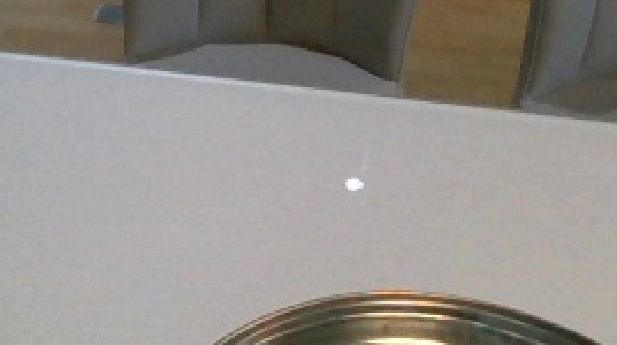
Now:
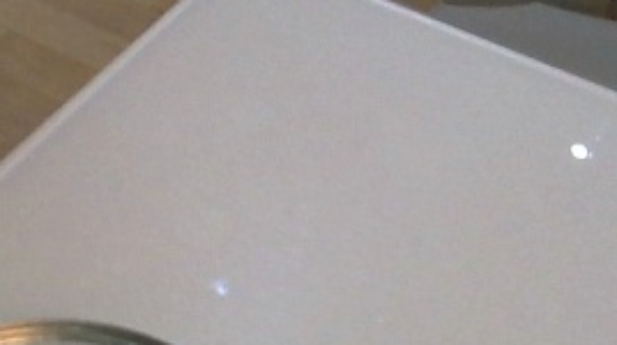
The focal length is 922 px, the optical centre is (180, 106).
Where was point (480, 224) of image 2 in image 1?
[108, 200]
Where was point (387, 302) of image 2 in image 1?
[34, 274]
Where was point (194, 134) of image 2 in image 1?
out of view
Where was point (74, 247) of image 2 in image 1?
out of view
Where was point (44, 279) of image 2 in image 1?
out of view
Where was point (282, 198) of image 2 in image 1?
out of view
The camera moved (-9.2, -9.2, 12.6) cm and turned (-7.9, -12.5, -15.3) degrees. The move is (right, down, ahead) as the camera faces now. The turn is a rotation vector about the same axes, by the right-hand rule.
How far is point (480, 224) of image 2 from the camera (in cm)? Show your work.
In image 1: (108, 200)
Lens distortion: small
Without the rotation = (108, 200) rotated by (7.9, 12.5, 15.3) degrees = (303, 78)
Disparity in x = 303 - 480 = -177 px
Pixels from centre = 303 - 180 = 123 px
Depth = (focal length * move right - pixels from centre * move ahead) / disparity = (922 * (-9.2) - 123 * 12.6) / (-177) = (-8482.4 - 1549.8) / (-177) = -10032.2 / (-177) = 56.7 cm
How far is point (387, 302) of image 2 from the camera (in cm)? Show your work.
In image 1: (34, 274)
Lens distortion: small
Without the rotation = (34, 274) rotated by (7.9, 12.5, 15.3) degrees = (214, 128)
Disparity in y = 128 - 302 = -174 px
Pixels from centre = 128 - 106 = 22 px
Depth = (focal length * move down - pixels from centre * move ahead) / disparity = (922 * (-9.2) - 22 * 12.6) / (-174) = (-8482.4 - 277.2) / (-174) = -8759.6 / (-174) = 50.3 cm
